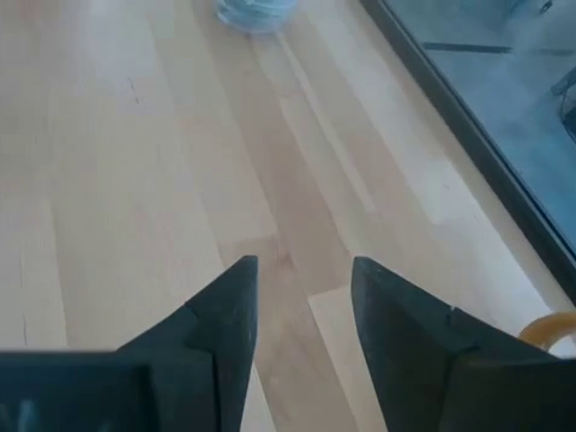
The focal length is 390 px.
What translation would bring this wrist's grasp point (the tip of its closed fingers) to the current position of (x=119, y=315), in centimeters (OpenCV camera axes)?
(-9.8, 3.6, 10.0)

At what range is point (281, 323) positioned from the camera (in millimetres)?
241

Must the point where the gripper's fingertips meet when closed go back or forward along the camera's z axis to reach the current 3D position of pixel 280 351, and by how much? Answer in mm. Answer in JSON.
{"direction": "forward", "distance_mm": 121}

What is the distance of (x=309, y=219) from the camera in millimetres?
292

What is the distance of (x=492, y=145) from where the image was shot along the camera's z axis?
41.0 centimetres

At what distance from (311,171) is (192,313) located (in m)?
0.26

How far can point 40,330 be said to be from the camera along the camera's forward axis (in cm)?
19.2

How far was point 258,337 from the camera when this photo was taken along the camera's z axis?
23.1 centimetres

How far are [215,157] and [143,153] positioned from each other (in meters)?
0.05

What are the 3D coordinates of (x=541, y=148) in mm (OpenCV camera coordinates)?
(1521, -407, 2394)

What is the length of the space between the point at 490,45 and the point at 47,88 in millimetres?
3440

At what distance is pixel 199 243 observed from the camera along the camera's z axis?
0.820ft

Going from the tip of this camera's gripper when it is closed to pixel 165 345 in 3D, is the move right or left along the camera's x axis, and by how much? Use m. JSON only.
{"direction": "left", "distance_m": 0.024}

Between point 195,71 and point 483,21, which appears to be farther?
point 483,21

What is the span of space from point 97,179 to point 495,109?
8.853ft

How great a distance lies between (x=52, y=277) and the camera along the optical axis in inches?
8.16

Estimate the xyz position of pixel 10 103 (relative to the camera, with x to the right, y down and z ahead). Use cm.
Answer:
(-19.0, -7.7, 25.5)

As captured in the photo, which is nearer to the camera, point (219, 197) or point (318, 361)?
point (318, 361)

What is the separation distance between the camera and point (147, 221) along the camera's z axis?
245mm

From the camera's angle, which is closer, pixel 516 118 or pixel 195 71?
pixel 195 71

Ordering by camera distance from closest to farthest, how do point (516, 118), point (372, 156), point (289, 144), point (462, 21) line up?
point (289, 144)
point (372, 156)
point (516, 118)
point (462, 21)

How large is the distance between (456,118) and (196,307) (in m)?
0.42

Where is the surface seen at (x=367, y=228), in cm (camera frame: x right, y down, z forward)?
(6.2, 1.0, 30.8)

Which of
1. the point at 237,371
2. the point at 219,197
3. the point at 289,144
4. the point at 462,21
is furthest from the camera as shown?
the point at 462,21

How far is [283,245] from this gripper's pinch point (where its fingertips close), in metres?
0.16

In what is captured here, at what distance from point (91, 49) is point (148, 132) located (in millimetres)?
95

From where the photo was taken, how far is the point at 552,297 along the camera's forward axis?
33.9 cm
